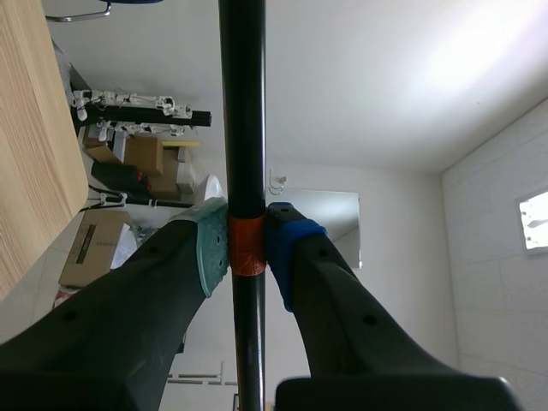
[request] What is the distance between the camera and the point at (513, 349), in metres? Number only.
[reply] 1.84
[request] What is the distance between the camera and the point at (386, 202), in metres? Number only.
[reply] 2.64
[request] What is the distance between the camera and the point at (44, 164), in metres? Number only.
[reply] 0.50
[request] What is the distance between the camera and the point at (217, 393), in metres? Number only.
[reply] 2.20
[request] What is the distance between the camera and the point at (32, 218), in metres? Number only.
[reply] 0.49
[request] What is the distance between the camera and the point at (386, 223), in metres? Number only.
[reply] 2.59
[request] Compute the norm of the vector from the point at (386, 202) to the point at (386, 223). Answer in metres. Number only.
[reply] 0.17
[request] please estimate depth for the point at (459, 193)
Answer in metres. Number only.
[reply] 2.42
